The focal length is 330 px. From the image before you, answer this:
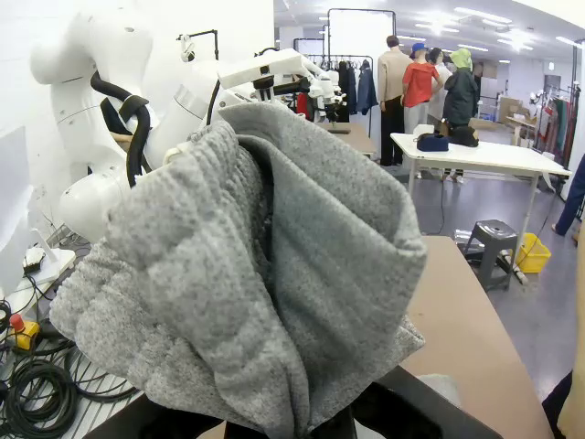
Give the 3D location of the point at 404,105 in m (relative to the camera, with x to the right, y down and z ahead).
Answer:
(1.254, -1.391, 3.415)

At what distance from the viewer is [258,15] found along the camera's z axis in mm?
3313

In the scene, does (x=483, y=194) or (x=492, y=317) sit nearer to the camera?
(x=492, y=317)

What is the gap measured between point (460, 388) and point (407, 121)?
11.681 feet

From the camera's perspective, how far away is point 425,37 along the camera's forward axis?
5.157m

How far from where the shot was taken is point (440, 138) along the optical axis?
1.646m

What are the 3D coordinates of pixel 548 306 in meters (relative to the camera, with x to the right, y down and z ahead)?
(1.668, 0.509, 1.654)

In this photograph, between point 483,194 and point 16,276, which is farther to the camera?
point 483,194

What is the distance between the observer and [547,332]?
1.470 metres

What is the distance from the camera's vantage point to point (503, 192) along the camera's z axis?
3.435 m

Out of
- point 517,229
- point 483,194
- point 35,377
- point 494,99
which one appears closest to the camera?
point 35,377

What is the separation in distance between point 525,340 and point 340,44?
12.846ft

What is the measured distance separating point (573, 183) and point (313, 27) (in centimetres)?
579.6

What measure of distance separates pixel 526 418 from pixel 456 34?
21.156 ft

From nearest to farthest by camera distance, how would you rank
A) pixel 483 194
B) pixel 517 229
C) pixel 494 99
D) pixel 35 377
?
pixel 35 377
pixel 517 229
pixel 483 194
pixel 494 99

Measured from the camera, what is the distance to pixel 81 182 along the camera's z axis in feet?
1.946

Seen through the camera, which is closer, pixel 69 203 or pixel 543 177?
pixel 69 203

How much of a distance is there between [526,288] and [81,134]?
249.9 cm

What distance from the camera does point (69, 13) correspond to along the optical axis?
5.280 feet

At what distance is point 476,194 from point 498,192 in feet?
1.178

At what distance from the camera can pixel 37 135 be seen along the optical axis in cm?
205.1

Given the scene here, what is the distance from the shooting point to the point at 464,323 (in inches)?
21.51

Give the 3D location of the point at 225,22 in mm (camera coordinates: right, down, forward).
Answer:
(-718, -2172, 2957)
